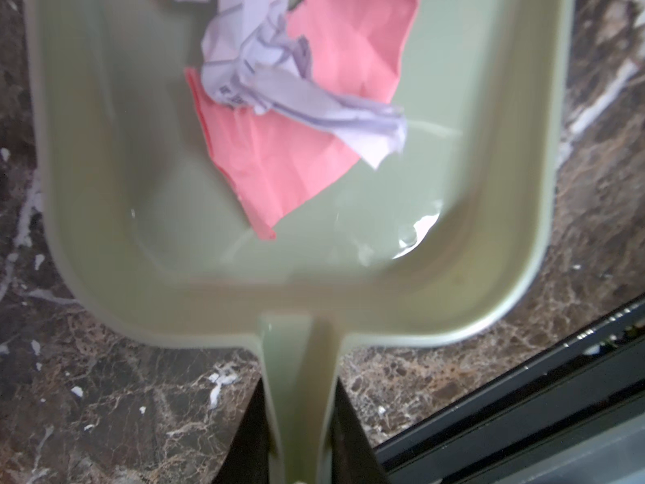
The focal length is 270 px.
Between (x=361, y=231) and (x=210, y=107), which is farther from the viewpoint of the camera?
(x=361, y=231)

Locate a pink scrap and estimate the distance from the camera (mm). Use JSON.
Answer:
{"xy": [283, 167], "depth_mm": 76}

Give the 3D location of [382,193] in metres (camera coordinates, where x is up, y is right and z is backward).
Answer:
(0.015, 0.018, -0.088)

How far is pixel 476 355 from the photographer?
0.452 ft

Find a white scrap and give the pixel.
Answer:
(255, 61)

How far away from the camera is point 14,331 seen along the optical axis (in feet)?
0.422

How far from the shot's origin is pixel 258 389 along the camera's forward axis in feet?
0.283

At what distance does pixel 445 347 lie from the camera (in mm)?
136

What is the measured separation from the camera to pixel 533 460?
159 mm

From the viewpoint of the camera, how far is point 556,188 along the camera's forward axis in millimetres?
112

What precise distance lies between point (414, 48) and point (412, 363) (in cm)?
12.4

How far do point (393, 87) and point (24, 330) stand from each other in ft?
0.650

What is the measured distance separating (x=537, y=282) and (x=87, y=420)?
0.795 ft

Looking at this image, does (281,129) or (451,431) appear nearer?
(281,129)

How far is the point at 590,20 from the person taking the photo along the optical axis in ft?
0.308

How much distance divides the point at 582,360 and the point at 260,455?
6.08 inches

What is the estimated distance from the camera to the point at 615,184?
4.42 inches

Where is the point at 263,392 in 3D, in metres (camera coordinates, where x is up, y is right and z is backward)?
(-0.042, -0.018, -0.083)
